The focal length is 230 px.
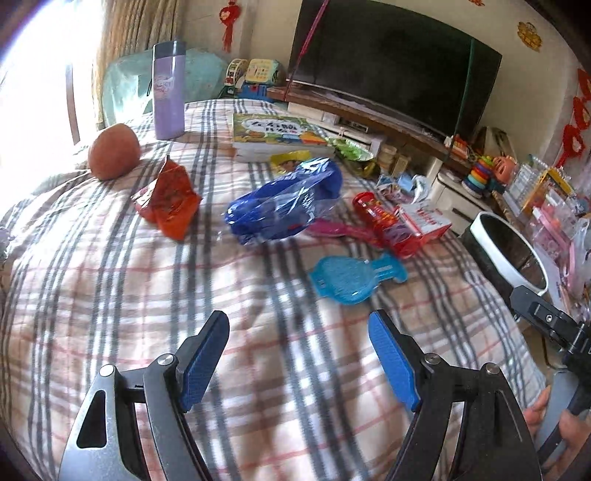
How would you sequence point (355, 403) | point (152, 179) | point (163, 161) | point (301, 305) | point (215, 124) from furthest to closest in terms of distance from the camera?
point (215, 124) > point (163, 161) > point (152, 179) > point (301, 305) > point (355, 403)

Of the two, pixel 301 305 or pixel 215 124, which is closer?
pixel 301 305

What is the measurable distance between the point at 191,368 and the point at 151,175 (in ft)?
0.954

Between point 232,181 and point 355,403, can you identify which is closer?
point 355,403

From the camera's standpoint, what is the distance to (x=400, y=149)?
3.860 ft

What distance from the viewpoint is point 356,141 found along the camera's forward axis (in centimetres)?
112.4

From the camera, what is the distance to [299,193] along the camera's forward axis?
0.168 metres

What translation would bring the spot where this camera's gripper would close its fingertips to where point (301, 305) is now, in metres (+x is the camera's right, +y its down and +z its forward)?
(0.002, 0.004, 0.041)

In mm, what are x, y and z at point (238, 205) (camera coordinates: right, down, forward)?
(-46, -36, 167)

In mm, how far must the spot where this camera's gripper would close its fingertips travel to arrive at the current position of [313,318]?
40

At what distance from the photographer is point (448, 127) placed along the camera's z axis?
0.948 meters

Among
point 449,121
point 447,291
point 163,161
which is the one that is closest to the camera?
point 447,291

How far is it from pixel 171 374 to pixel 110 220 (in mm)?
222

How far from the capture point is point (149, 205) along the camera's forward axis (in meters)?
0.185

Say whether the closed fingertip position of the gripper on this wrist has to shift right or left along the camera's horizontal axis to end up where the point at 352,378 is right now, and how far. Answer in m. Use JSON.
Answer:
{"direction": "right", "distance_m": 0.037}

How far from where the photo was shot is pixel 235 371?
130mm

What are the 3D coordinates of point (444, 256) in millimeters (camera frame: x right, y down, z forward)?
(185, 3, 252)

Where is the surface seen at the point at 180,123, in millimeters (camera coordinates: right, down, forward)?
(-229, -250, 344)

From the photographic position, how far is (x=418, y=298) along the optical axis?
201mm

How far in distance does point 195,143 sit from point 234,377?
14.66 inches

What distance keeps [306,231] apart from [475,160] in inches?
51.32

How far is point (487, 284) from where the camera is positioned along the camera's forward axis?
22.6cm

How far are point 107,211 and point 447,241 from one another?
0.440 meters

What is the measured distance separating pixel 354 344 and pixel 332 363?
23 mm

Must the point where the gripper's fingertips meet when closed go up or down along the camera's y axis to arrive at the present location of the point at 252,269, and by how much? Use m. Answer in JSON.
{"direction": "up", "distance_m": 0.022}

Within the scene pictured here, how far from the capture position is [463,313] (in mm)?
195
